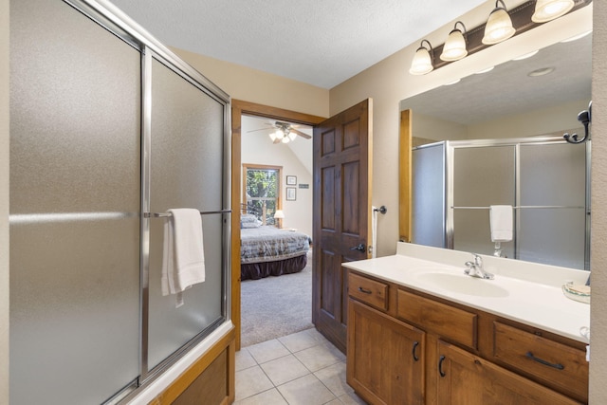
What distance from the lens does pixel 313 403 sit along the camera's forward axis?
66.3 inches

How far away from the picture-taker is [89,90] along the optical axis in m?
0.93

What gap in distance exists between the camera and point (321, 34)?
1823 mm

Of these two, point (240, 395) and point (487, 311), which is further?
point (240, 395)

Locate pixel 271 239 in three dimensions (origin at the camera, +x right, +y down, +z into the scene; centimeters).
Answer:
(-55, 64, 446)

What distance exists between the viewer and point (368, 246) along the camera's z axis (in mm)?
1971

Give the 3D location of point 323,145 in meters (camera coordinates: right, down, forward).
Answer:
(0.20, -0.57, 2.58)

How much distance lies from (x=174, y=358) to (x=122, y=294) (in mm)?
451

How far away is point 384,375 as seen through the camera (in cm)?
147

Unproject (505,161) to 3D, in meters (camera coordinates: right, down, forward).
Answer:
(1.15, -0.23, 1.48)

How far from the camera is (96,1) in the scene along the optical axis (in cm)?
90

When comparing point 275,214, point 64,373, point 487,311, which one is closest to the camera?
point 64,373

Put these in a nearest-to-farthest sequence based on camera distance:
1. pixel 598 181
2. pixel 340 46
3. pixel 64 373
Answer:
pixel 598 181 < pixel 64 373 < pixel 340 46

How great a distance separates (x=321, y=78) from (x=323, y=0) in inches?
39.1

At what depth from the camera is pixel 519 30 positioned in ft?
4.53

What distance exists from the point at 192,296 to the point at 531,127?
6.78 feet

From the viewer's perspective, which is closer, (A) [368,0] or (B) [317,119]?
(A) [368,0]

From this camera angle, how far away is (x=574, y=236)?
126 centimetres

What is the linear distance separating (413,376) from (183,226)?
136 centimetres

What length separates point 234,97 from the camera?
7.39 ft

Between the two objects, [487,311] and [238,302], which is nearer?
[487,311]

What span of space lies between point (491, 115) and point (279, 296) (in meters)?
3.11

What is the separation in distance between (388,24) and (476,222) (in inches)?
55.1
